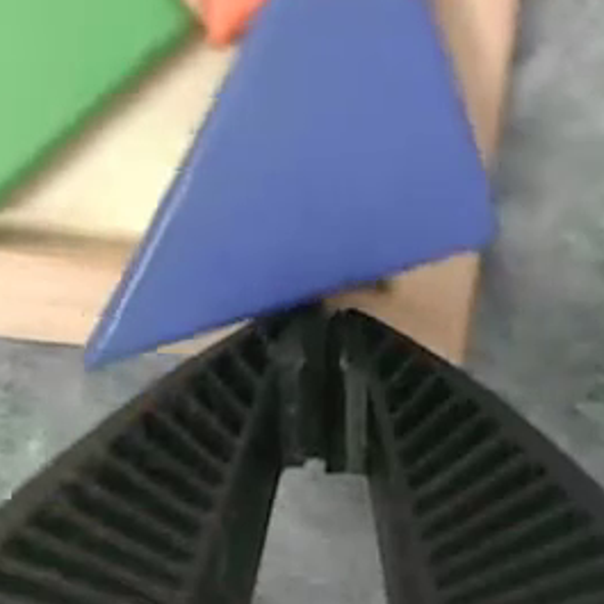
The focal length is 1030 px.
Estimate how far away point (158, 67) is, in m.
0.121
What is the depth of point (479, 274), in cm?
13.5
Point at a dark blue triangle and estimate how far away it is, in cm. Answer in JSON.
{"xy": [333, 176], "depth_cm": 11.2}
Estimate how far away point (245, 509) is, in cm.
10.1
